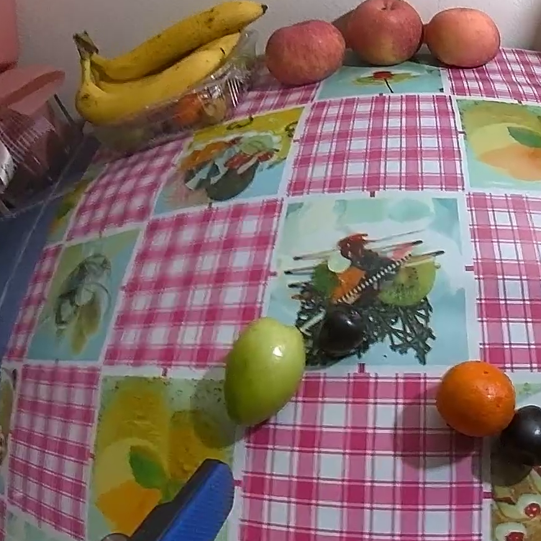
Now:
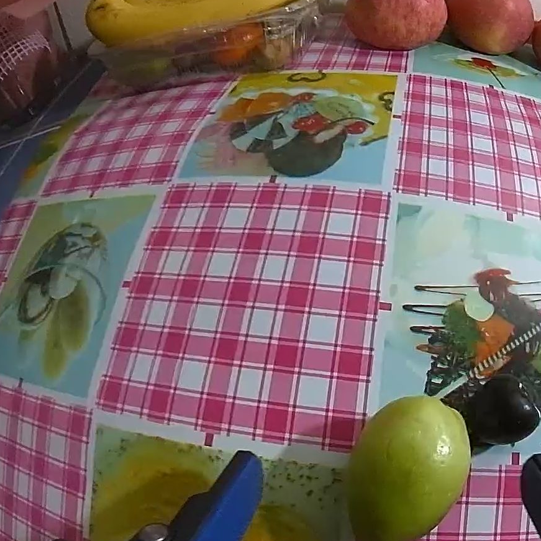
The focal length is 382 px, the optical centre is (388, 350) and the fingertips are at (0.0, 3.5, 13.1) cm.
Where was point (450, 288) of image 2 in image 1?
[319, 254]
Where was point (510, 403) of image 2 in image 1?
[334, 320]
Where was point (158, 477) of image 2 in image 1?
[135, 401]
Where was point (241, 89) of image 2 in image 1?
[194, 143]
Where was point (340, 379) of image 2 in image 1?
[241, 325]
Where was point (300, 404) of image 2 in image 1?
[218, 343]
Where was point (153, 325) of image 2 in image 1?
[138, 310]
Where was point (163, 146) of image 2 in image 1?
[143, 194]
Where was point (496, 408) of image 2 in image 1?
[326, 325]
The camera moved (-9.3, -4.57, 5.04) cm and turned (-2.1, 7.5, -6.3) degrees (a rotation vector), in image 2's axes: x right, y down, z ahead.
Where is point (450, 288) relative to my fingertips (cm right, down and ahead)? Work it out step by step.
Same point in image 1: (319, 254)
Lens distortion: small
Without the rotation = (319, 254) rotated by (2.1, -7.5, 6.3) degrees = (277, 226)
Disparity in x = 277 - 450 = -173 px
Pixels from centre = 277 - 388 = -111 px
Depth = (focal length · move right - pixels from centre · move ahead) / disparity = (382 · (-9.3) - (-111) · 5.04) / (-173) = (-3552.6 - (-559.44)) / (-173) = -2993.16 / (-173) = 17.3 cm
Right of the camera = (x - centre x) · depth / focal length = (450 - 388) · 17.3 / 382 = 2.8 cm
Down from the camera = (y - centre y) · depth / focal length = (288 - 350) · 17.3 / 382 = -2.8 cm
Offset = (right, down, depth) - fingertips = (2.8, -2.8, 17.3) - (0.0, 3.5, 13.1) = (2.8, -6.3, 4.2) cm
Between the fingers? no
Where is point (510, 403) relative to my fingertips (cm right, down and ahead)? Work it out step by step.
Same point in image 1: (334, 320)
Lens distortion: small
Without the rotation = (334, 320) rotated by (2.1, -7.5, 6.3) degrees = (286, 296)
Disparity in x = 286 - 510 = -224 px
Pixels from centre = 286 - 388 = -102 px
Depth = (focal length · move right - pixels from centre · move ahead) / disparity = (382 · (-9.3) - (-102) · 5.04) / (-224) = (-3552.6 - (-514.08)) / (-224) = -3038.52 / (-224) = 13.6 cm
Right of the camera ≈ 4.5 cm
Down from the camera ≈ 2.0 cm
Offset = (right, down, depth) - fingertips = (4.5, 2.0, 13.6) - (0.0, 3.5, 13.1) = (4.5, -1.5, 0.5) cm
Between the fingers? maybe
